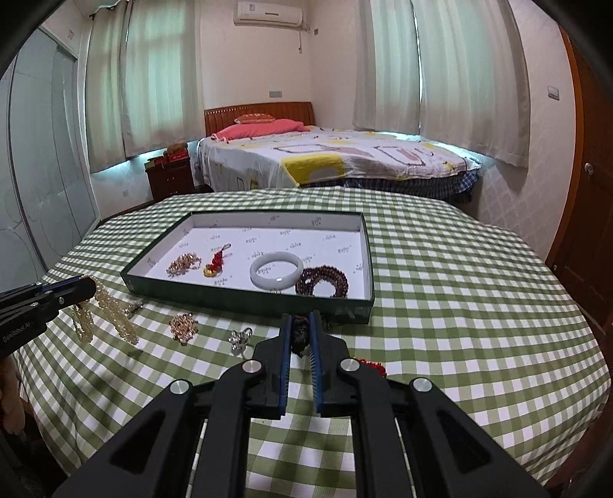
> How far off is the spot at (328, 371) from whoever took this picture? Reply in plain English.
From the viewpoint of this photo, the spot at (328, 371) is 2.9 in away.
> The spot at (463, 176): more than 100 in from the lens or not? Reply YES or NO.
NO
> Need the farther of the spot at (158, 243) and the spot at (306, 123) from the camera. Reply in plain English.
Given the spot at (158, 243) and the spot at (306, 123), the farther one from the lens is the spot at (306, 123).
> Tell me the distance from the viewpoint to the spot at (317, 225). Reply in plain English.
The depth at the spot at (317, 225) is 15.4 in.
